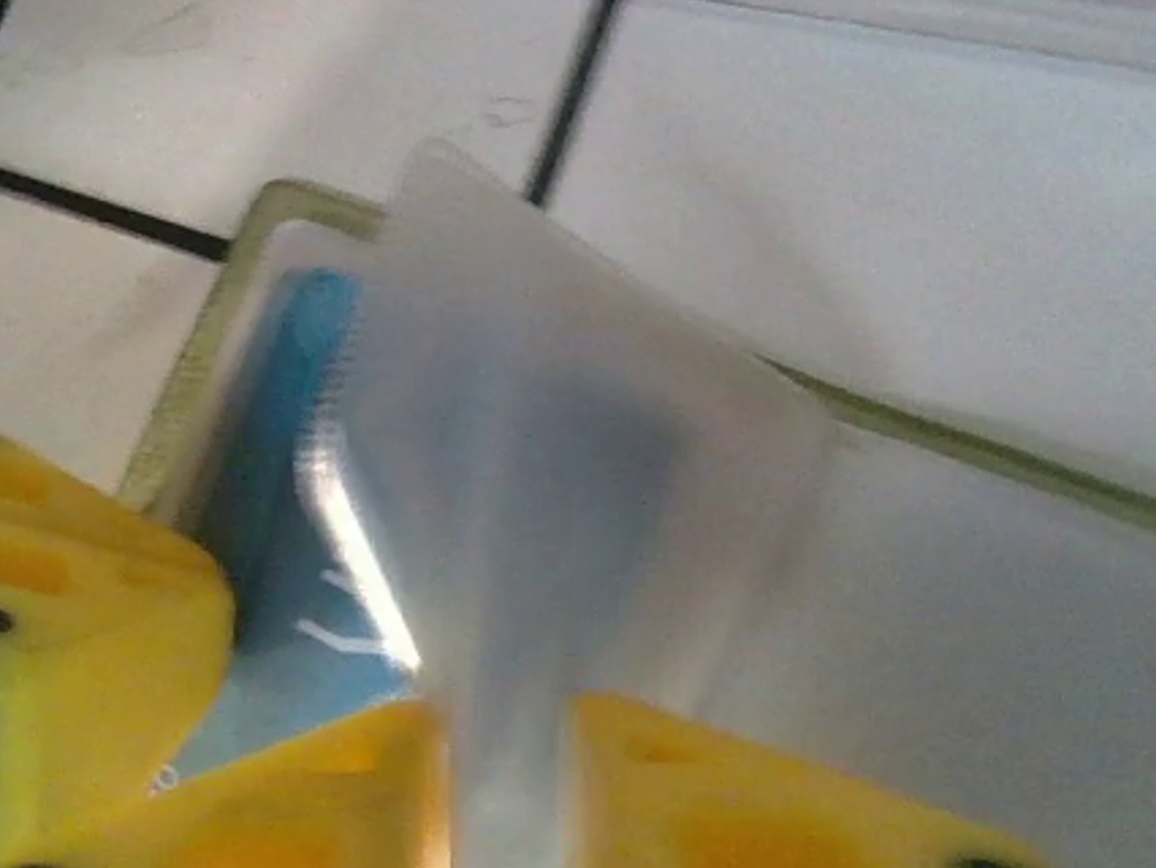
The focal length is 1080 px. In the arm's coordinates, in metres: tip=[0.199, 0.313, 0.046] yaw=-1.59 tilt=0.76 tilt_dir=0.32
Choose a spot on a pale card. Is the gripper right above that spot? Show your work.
Pale card: at (563, 462)
Where the gripper would land: (567, 733)
Offset right in the image ≈ 0.000 m
Offset up in the image ≈ 0.030 m
Image right, in the arm's axes = (cos(yaw), sin(yaw)) = (cos(-1.59), sin(-1.59)) = (-0.019, -1.000)
Image up, in the arm's axes = (-sin(yaw), cos(yaw)) = (1.000, -0.019)
Move = offset right * image right + offset up * image up = 0.000 * (-0.019, -1.000) + 0.030 * (1.000, -0.019) = (0.030, -0.001) m
Goal = tip + move = (0.199, 0.313) + (0.030, -0.001) = (0.229, 0.312) m
Length of the move = sqrt(0.030^2 + (-0.001)^2) = 0.030 m
Lined up (within 0.02 m)? 0.030 >= 0.02, so no
